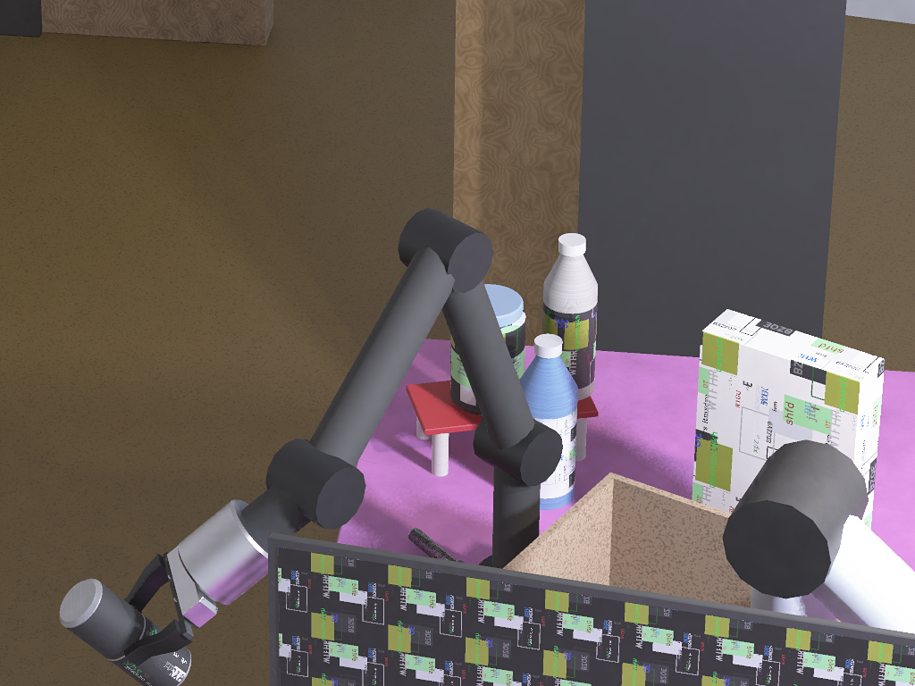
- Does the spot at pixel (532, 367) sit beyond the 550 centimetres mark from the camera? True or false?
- False
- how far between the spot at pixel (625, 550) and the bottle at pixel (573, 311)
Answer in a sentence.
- Measured in 3D, the distance from the spot at pixel (625, 550) to the bottle at pixel (573, 311) is 35 centimetres.
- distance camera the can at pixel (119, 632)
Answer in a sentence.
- From the lens, the can at pixel (119, 632) is about 342 centimetres away.
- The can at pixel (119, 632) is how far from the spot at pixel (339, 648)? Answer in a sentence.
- Between the spot at pixel (339, 648) and the can at pixel (119, 632), the distance is 31 centimetres.
